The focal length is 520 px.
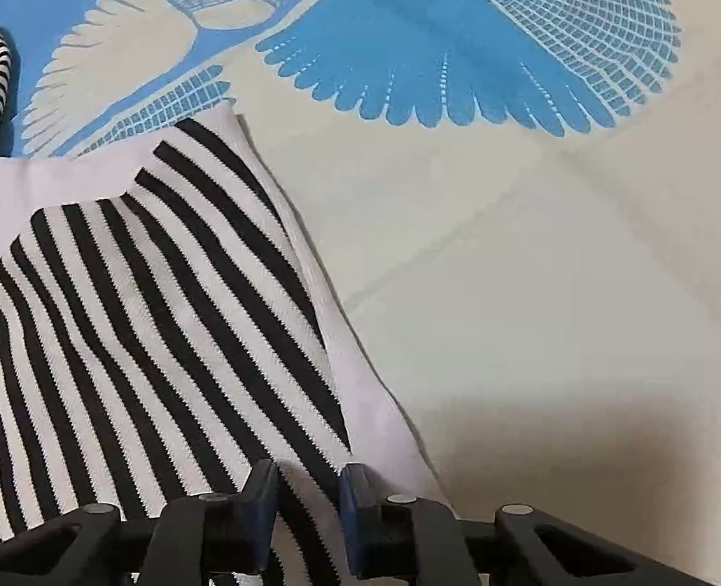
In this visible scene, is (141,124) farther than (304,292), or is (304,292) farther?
(141,124)

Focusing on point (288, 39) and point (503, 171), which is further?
point (288, 39)

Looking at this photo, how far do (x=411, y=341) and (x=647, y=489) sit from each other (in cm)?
9.9

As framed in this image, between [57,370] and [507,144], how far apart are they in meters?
0.21

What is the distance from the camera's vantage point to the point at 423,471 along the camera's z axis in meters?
0.16

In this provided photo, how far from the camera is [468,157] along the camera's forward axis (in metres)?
0.21

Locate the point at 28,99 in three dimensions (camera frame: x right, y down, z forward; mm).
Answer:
(-227, -144, 298)

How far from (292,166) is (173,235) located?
5.9 centimetres

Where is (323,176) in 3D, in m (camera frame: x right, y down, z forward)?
(-0.015, -0.049, 0.218)

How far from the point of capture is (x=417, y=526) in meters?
0.09

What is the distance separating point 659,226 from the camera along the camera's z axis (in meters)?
0.18

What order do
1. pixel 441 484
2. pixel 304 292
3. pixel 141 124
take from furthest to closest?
1. pixel 141 124
2. pixel 304 292
3. pixel 441 484

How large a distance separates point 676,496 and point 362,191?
0.17m

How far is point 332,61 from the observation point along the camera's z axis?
0.25 metres

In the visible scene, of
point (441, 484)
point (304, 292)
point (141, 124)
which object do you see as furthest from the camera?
point (141, 124)

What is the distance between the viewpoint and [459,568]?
0.07m

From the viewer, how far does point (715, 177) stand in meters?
0.19

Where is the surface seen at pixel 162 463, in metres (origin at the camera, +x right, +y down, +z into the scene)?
(-0.069, 0.059, 0.168)

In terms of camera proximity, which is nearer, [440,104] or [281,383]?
[281,383]

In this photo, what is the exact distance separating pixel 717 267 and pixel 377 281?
0.461ft

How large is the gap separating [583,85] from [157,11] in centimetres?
27.3

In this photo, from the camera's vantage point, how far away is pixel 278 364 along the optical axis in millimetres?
182

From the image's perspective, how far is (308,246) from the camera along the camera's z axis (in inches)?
7.97
